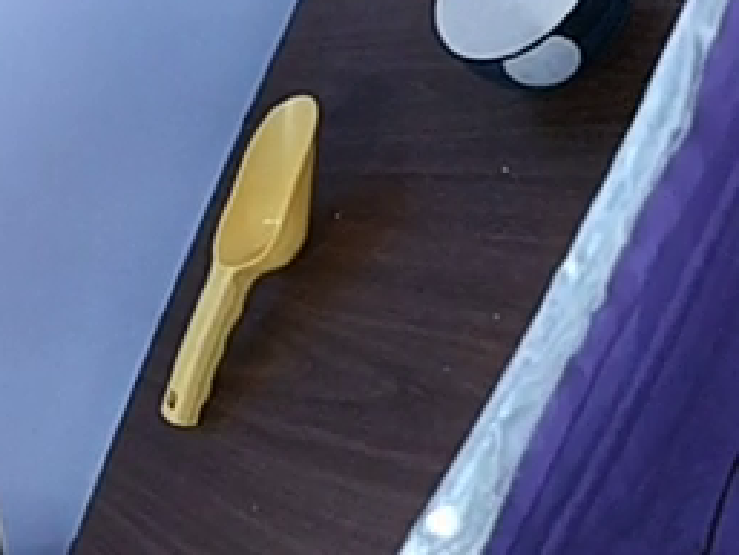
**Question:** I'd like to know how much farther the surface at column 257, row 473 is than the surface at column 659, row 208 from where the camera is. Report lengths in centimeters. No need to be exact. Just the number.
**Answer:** 50

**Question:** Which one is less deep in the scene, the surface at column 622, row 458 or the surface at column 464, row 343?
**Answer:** surface at column 622, row 458

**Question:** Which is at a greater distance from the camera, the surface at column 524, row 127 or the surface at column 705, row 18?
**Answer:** surface at column 524, row 127

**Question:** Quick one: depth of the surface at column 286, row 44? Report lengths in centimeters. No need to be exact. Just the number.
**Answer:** 77

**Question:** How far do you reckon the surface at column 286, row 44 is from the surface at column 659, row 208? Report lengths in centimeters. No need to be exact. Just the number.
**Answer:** 70

